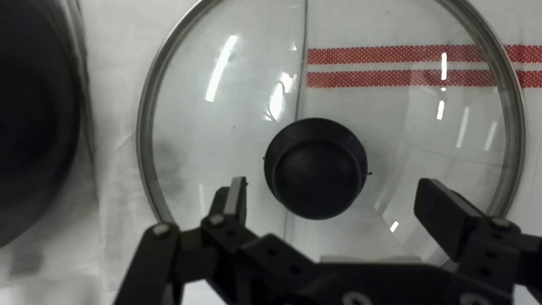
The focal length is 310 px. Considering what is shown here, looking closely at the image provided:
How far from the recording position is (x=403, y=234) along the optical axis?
21.7 cm

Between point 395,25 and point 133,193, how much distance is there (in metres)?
0.212

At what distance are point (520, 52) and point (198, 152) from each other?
0.209 meters

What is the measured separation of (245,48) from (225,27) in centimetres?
1.8

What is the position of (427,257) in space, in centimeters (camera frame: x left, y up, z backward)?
(-10.9, -7.3, -21.8)

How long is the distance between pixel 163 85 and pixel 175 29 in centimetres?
3.7

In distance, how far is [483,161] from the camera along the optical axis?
19.8 centimetres

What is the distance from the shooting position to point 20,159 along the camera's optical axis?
0.168 meters

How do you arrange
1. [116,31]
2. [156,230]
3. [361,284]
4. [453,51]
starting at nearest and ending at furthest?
1. [361,284]
2. [156,230]
3. [453,51]
4. [116,31]

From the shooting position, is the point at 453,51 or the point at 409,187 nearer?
the point at 453,51

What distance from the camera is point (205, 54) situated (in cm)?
20.3

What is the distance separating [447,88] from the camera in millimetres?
190

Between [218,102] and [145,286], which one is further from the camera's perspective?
[218,102]

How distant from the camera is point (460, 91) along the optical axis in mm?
190

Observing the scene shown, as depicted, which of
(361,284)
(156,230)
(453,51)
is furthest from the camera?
(453,51)

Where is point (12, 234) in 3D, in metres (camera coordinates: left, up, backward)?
(0.167, -0.052, -0.200)

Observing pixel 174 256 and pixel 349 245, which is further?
pixel 349 245

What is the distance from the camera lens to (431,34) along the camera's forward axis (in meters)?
0.185

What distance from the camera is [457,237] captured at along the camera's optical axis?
5.08 inches

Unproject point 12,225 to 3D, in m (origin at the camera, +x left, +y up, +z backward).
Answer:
(0.160, -0.044, -0.192)

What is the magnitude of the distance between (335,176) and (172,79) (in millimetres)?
127

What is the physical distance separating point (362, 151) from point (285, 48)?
80mm

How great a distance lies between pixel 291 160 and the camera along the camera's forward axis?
0.554ft
